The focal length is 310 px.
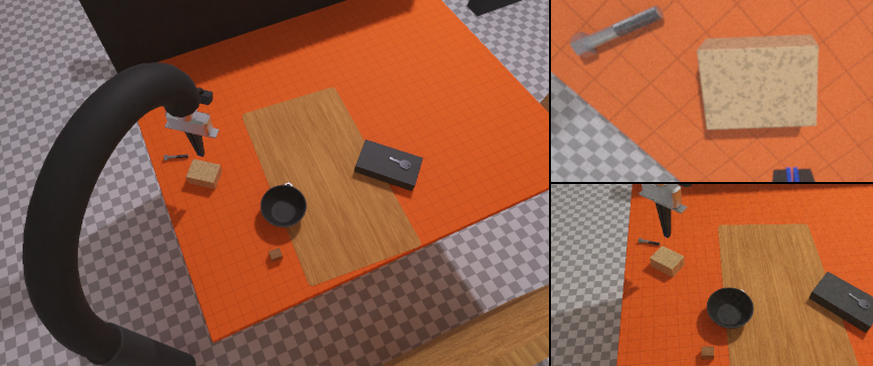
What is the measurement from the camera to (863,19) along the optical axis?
21.6 centimetres

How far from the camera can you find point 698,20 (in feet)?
0.781

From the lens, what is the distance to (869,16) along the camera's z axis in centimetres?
21.4

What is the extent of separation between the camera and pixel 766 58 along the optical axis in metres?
0.202

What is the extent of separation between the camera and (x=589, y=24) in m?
0.254
